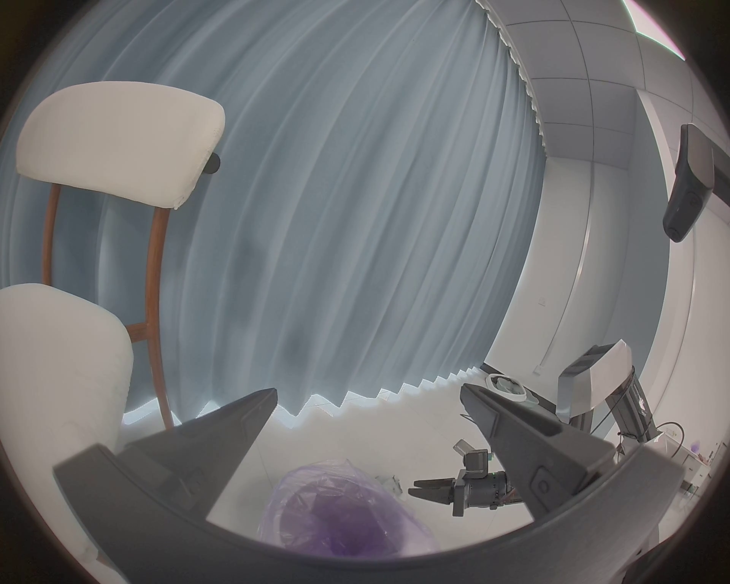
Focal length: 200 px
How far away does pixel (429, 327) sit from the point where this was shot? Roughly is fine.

Somewhere near 99 cm.

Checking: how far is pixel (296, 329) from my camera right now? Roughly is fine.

60 cm or so.

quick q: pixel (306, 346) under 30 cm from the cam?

no

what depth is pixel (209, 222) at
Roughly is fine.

32 cm from the camera.

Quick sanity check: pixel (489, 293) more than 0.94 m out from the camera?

yes

